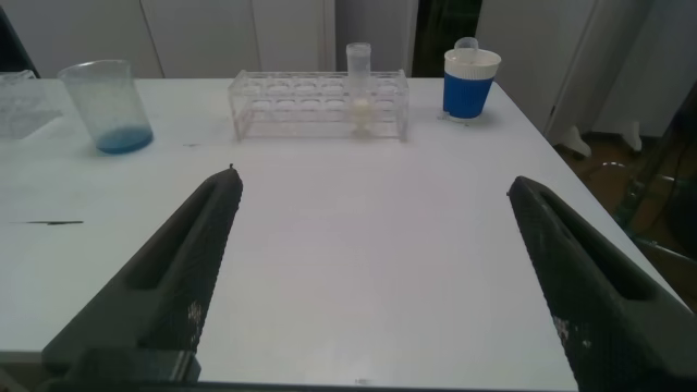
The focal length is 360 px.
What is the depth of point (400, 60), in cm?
120.9
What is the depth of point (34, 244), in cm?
34.6
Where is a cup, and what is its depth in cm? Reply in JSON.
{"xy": [98, 81], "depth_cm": 42.0}
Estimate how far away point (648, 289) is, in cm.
7.7
